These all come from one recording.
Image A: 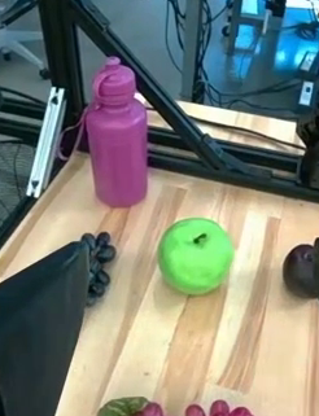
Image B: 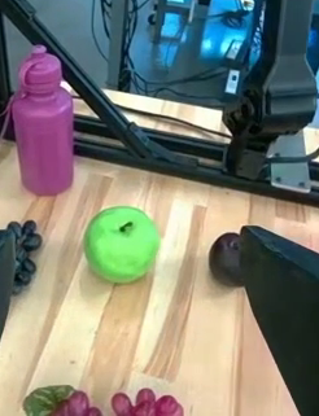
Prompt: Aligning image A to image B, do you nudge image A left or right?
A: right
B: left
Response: B

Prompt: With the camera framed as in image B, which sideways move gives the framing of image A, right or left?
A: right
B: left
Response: B

